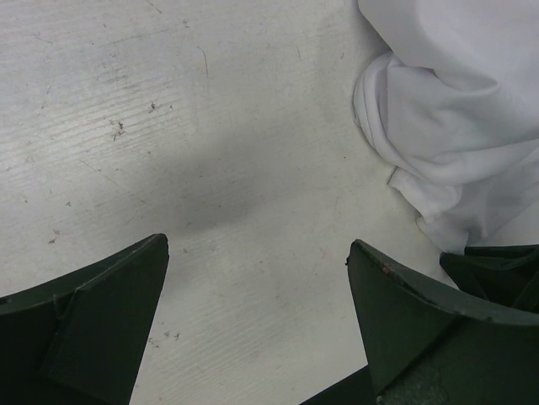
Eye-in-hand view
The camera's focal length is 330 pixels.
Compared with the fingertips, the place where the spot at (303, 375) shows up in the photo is lower.
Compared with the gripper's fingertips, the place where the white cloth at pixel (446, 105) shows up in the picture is higher.
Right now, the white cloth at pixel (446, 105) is 147 mm from the gripper tips.
